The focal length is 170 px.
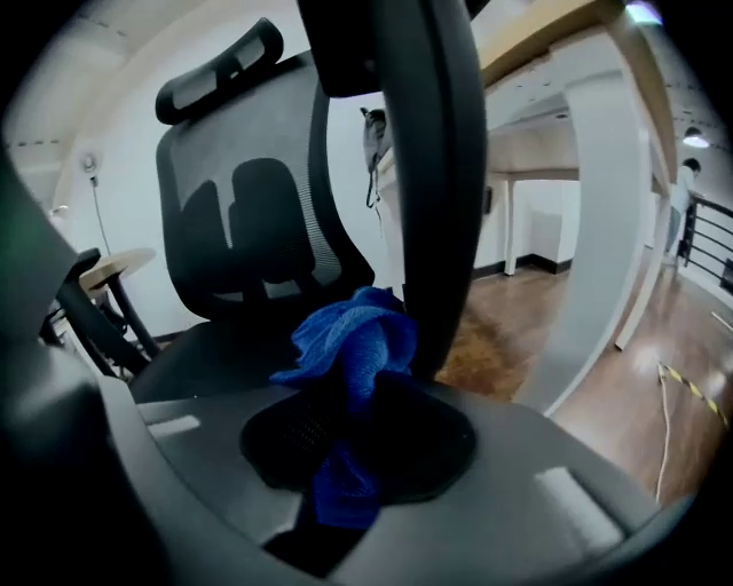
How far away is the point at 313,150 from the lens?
21.6cm

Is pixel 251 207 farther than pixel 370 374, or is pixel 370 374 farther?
pixel 251 207

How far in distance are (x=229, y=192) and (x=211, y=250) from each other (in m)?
0.121

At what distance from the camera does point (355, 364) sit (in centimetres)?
9.4

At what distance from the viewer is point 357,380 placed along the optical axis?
0.093 m

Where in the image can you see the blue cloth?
(351, 345)

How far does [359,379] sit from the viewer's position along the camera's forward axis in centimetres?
9.3

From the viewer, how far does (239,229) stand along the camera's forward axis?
26.1 centimetres

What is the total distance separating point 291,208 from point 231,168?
0.450ft

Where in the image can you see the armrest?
(428,173)

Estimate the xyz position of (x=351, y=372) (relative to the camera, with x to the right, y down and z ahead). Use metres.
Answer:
(-0.009, 0.048, 0.094)

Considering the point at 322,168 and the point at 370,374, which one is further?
the point at 322,168

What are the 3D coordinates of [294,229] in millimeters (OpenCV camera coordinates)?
(-123, -102, 273)

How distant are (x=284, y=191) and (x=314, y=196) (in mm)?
51

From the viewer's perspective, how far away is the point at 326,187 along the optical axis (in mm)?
246

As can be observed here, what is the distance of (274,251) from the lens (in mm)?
285

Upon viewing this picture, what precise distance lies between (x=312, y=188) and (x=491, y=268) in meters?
1.269

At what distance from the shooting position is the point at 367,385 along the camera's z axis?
93 millimetres
